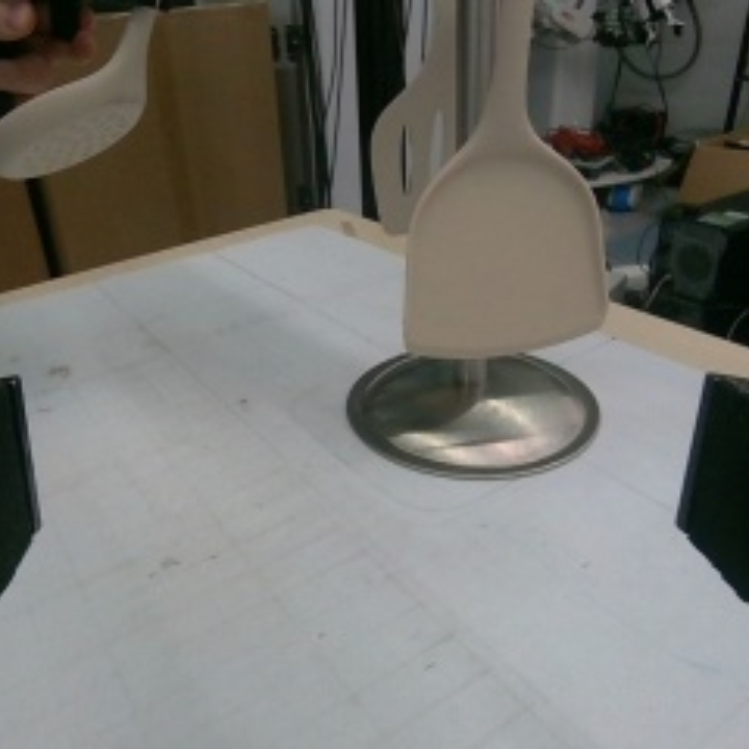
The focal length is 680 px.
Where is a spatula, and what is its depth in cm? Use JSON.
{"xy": [507, 254], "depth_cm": 31.4}
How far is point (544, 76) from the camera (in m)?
2.788
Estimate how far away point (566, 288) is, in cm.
31.8
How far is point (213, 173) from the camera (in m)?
2.054
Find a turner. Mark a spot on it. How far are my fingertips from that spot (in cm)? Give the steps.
Where the fingertips would meet: at (338, 412), depth: about 11.2 cm
Turner: at (79, 117), depth: about 36.0 cm
Forward = object depth - fingertip depth = 36.0 - 11.2 = 24.8 cm
Right of the fingertips: about -11.8 cm
Down from the fingertips: about -14.3 cm
Total distance = sqrt(forward^2 + right^2 + down^2) = sqrt(24.8^2 + (-11.8)^2 + (-14.3)^2) = 31.0 cm
